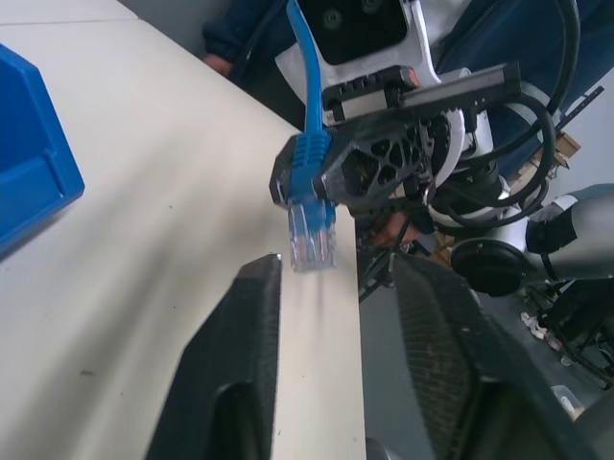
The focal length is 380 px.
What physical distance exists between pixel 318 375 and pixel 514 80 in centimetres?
20.9

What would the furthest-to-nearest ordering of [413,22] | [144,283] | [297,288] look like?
[297,288] → [144,283] → [413,22]

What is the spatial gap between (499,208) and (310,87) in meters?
0.22

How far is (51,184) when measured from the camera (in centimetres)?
19.1

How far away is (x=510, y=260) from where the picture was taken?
1.018 ft

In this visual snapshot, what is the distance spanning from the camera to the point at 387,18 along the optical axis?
0.16m

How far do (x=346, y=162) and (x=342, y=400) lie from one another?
0.621ft

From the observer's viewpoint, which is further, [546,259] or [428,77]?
[546,259]

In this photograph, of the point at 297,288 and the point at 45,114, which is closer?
the point at 45,114

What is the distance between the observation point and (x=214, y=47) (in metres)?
0.85

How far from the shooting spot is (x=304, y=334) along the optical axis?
284mm

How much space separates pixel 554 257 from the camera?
312mm

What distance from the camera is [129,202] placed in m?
0.28

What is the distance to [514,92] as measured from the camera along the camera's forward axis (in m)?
0.14

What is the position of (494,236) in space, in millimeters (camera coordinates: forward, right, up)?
(315, 157, -4)

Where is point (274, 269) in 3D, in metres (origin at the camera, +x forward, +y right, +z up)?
(0.087, -0.007, -0.009)

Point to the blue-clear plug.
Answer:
[312, 236]

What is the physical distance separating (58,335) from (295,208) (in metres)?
0.14
